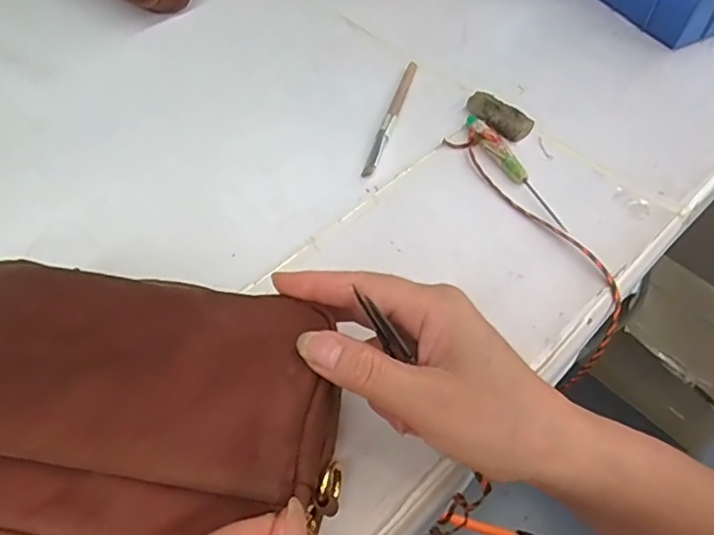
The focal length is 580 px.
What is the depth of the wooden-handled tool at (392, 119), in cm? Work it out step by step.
Edges: (415, 63), (365, 177)
Actual span parallel to the image plane ≈ 9.4 cm
Span in pixels = √((415 − 365)² + (177 − 63)²) = 124 px
Depth = focal length × actual span / span in pixels = 580 × 9.4 / 124 = 44.0 cm
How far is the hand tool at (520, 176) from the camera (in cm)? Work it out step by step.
Edges: (468, 116), (567, 230)
Actual span parallel to the image plane ≈ 10.4 cm
Span in pixels = √((567 − 468)² + (230 − 116)²) = 151 px
Depth = focal length × actual span / span in pixels = 580 × 10.4 / 151 = 39.9 cm
